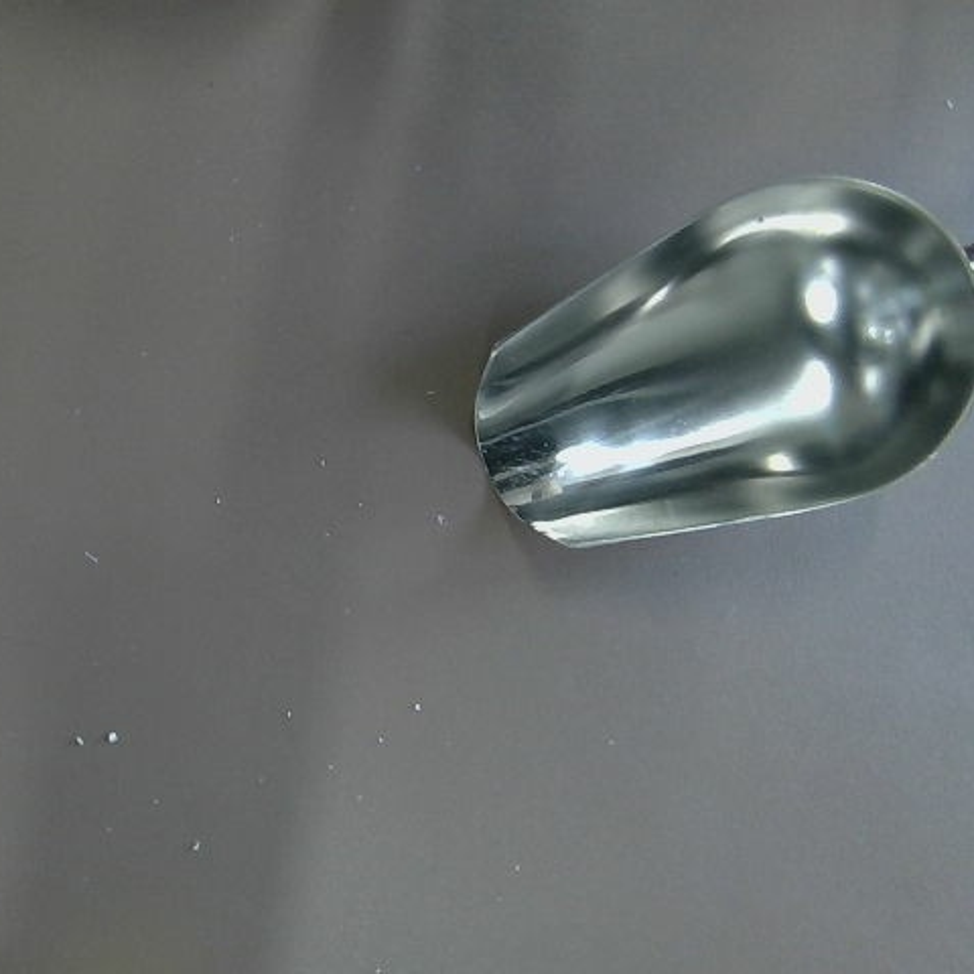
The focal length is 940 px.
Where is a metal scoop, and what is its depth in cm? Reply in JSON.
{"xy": [768, 366], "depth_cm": 29.4}
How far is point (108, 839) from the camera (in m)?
0.313
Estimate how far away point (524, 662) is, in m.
0.313
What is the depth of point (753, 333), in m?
0.294
